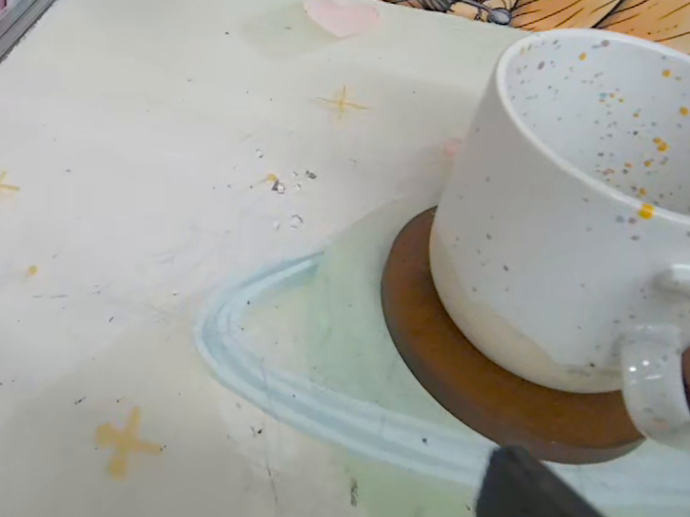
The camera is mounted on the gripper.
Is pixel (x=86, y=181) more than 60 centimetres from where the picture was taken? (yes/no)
no
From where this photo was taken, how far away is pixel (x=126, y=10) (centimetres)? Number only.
38.9
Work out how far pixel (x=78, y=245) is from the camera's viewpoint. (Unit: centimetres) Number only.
27.0
